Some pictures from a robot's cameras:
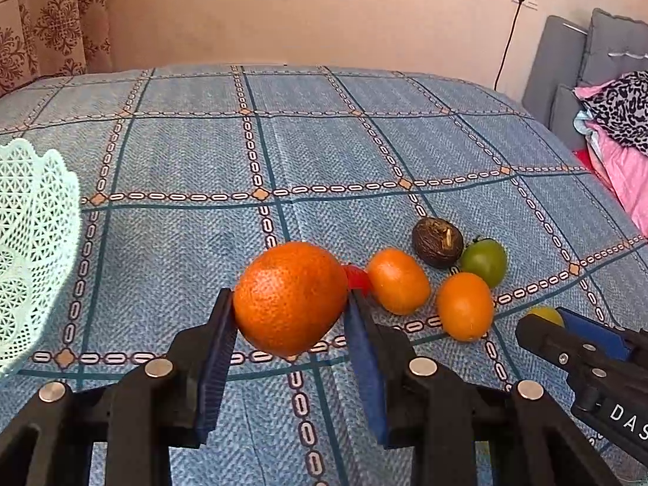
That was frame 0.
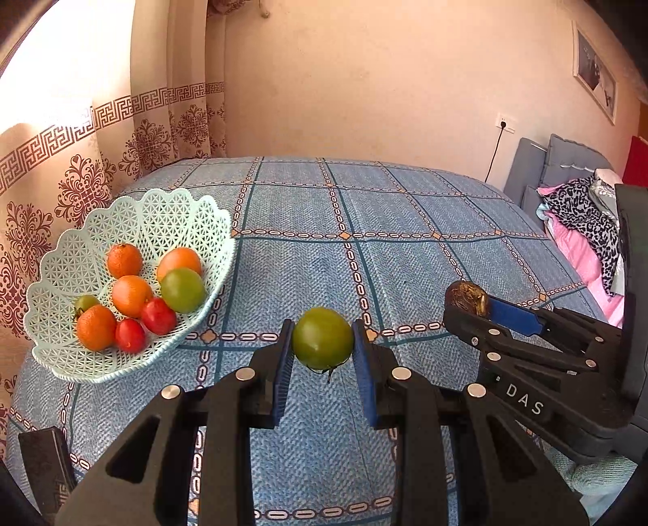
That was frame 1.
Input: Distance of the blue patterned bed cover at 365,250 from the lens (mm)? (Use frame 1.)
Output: Approximately 273 mm.
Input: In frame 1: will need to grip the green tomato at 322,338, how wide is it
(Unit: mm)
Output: 29 mm
